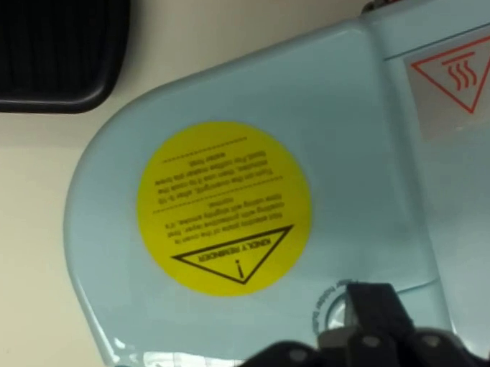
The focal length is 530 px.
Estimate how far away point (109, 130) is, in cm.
19.0
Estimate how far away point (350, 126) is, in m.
0.182
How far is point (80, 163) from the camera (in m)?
0.195
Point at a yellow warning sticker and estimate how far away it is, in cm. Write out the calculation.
Position in the image: (224, 207)
Edges: (137, 208), (310, 208)
Span in the image = 310 - 137 = 173 px
Real span ≈ 6.3 cm
Distance = focal length · real span / span in the image = 530 · 6.3 / 173 = 19.3 cm
